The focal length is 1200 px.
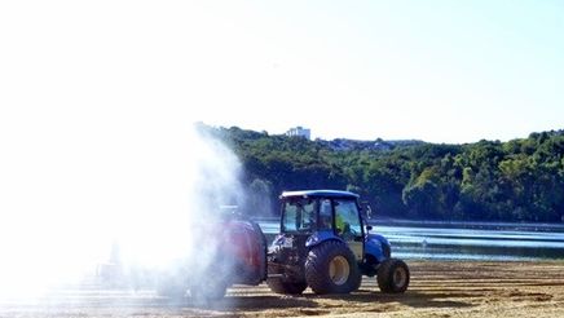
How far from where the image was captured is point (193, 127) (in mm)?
34677

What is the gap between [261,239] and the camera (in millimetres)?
23527

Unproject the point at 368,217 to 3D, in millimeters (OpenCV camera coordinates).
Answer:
(1895, 1300, 26491)

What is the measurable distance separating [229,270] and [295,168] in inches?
1984

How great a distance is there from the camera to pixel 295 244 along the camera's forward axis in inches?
985

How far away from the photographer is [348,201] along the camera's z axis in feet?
84.3

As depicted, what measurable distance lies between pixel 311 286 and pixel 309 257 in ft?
1.91

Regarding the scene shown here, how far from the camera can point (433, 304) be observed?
76.9 ft

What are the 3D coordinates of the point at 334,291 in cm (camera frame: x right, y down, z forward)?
(107, 272, 2460)

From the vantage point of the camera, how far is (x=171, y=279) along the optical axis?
23.1m

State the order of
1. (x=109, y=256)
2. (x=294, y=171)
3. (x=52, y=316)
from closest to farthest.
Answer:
(x=52, y=316)
(x=109, y=256)
(x=294, y=171)

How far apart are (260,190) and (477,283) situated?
56.7ft

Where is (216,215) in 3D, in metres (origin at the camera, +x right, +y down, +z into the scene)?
(-1.30, 1.12, 23.74)

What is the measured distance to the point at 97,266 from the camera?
81.6 feet

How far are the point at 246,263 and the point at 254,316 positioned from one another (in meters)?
3.42

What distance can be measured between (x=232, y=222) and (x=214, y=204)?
2.73m

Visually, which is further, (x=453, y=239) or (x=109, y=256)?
(x=453, y=239)

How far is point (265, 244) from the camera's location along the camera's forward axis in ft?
77.6

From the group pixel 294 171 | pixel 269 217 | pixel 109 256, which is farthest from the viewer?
pixel 294 171

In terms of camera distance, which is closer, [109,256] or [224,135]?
[109,256]

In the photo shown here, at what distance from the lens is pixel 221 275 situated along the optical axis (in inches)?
898

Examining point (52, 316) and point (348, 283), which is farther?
point (348, 283)

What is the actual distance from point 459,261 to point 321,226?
2391cm
